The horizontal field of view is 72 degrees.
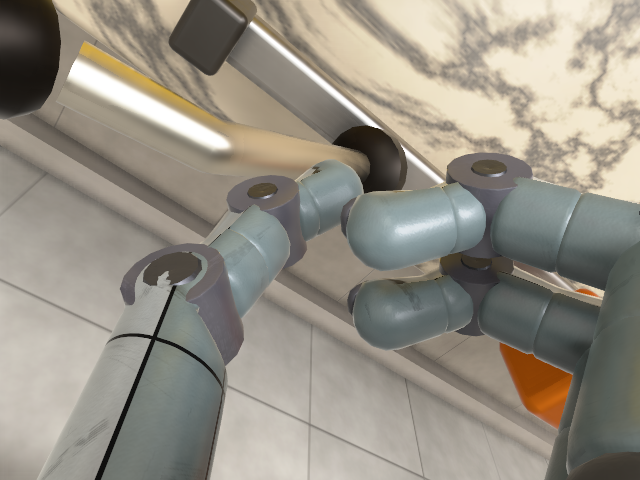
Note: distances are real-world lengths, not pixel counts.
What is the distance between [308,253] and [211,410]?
4.469 ft

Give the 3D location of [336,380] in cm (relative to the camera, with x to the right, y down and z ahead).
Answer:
(5.2, 44.3, 139.5)

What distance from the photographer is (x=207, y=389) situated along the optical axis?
0.226 feet

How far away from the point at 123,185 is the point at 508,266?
1.269 m

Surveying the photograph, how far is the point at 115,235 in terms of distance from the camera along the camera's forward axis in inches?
46.70

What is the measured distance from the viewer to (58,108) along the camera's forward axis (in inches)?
45.53

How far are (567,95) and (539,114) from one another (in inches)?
0.74

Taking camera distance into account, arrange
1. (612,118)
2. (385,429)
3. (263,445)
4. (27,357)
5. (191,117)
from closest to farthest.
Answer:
1. (191,117)
2. (612,118)
3. (27,357)
4. (263,445)
5. (385,429)

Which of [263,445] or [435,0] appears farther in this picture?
[263,445]

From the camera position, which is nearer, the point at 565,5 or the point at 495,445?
the point at 565,5

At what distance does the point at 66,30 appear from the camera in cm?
104.9

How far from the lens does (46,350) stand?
87.3cm

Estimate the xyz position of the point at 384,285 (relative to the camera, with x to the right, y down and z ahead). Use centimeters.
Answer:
(1.4, 1.0, 9.7)

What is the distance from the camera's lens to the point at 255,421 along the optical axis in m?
1.089

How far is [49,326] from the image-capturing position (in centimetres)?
90.8

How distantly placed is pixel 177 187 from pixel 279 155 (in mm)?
1226

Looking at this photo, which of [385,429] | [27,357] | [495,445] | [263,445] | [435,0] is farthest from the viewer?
[495,445]

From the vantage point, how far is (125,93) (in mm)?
105

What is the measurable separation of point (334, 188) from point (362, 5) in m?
0.184

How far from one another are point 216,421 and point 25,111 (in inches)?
3.06

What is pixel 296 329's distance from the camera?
1431 millimetres

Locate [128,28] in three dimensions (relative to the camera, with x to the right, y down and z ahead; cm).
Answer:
(-11.2, -12.4, 25.9)
